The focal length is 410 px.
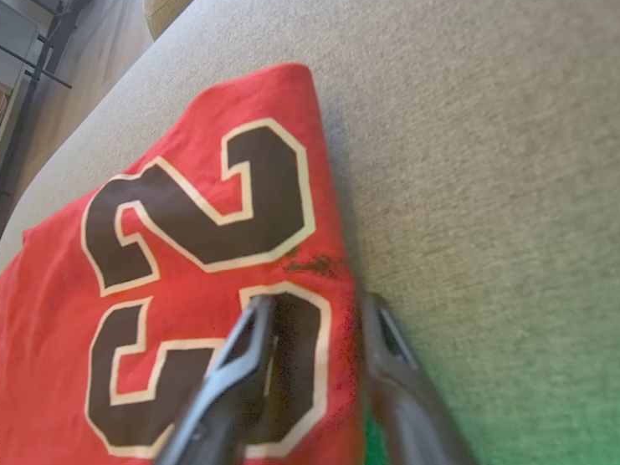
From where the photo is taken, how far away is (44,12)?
8.338 ft

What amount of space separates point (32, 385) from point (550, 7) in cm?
21.1

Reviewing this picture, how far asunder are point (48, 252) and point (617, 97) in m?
0.189

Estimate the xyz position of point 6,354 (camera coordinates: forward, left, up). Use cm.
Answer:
(17.0, 12.7, -5.1)

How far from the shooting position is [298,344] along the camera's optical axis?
0.090 meters

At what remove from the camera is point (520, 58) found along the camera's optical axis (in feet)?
0.370

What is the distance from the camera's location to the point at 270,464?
0.083 m

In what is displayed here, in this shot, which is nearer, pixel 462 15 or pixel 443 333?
pixel 443 333

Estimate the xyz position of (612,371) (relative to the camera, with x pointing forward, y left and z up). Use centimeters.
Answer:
(8.1, -6.0, -2.8)

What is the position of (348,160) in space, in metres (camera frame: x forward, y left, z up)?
(0.140, -0.013, 0.024)

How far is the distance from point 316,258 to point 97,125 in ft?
1.062

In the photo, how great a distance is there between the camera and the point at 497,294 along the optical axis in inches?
3.88

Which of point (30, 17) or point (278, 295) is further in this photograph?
point (30, 17)

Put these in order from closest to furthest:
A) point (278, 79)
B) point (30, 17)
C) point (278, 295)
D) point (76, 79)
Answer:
point (278, 295) < point (278, 79) < point (76, 79) < point (30, 17)

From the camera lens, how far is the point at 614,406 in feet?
0.261

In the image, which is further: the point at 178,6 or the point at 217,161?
the point at 178,6

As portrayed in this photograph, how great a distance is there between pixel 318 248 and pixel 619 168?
0.069 metres

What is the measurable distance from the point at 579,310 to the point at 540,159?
3.7 cm

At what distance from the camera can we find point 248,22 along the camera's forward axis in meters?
0.222

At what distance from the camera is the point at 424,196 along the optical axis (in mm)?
118

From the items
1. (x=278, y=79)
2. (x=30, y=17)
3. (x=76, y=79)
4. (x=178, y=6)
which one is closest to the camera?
(x=278, y=79)

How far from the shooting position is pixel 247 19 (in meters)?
0.225

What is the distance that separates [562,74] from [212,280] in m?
0.103
